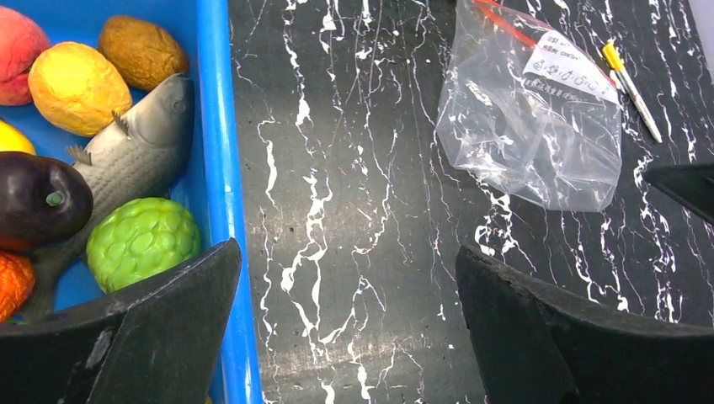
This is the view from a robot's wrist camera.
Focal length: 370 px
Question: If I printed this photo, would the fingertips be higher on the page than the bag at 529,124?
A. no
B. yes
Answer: A.

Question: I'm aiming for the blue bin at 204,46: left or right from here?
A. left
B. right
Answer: A.

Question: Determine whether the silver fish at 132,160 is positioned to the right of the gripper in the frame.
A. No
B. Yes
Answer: A.

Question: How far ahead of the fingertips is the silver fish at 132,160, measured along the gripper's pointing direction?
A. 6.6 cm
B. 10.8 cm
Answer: B.

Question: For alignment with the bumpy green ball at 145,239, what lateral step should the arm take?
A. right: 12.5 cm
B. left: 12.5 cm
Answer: B.

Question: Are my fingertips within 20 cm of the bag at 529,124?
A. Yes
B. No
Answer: B.

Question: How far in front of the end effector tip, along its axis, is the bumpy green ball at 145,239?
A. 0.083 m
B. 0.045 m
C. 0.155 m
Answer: B.

